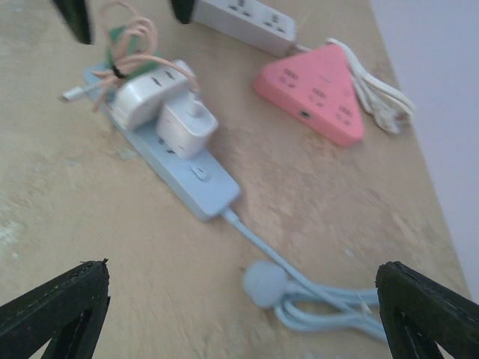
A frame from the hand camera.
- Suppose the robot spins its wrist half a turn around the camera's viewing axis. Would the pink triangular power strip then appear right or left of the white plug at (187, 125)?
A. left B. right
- A.
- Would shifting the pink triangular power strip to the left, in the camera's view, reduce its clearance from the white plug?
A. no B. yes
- B.
